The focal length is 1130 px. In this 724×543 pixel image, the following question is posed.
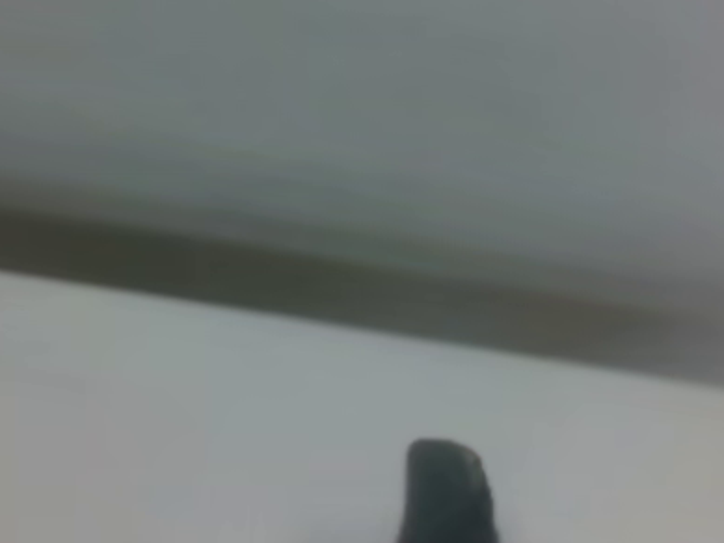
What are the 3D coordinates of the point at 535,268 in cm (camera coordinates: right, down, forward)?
(9.5, -0.2, 62.7)

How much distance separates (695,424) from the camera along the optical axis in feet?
1.891

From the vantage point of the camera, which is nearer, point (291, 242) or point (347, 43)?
point (347, 43)

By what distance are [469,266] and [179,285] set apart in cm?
18.2

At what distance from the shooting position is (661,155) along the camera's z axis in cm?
50.7

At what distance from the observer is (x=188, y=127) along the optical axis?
0.523 m

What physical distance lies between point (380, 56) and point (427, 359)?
17.3 centimetres

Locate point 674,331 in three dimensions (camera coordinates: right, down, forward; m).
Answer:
(0.185, 0.035, 0.689)

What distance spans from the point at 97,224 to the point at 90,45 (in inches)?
7.10

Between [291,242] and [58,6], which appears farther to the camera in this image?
[291,242]

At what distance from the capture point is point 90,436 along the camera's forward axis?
528 mm

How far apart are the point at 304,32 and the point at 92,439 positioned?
0.218 m

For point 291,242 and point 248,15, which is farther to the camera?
point 291,242

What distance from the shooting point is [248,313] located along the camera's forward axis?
559 millimetres

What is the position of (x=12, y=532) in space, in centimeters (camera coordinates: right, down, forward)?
(-15.6, 11.7, 50.7)

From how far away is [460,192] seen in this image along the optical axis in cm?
55.4

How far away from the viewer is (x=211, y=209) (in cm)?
59.9

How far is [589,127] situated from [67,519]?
0.290 metres

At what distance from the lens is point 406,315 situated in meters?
0.698

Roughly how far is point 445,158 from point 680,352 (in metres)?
0.262

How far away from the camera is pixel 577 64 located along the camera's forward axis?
44.9cm
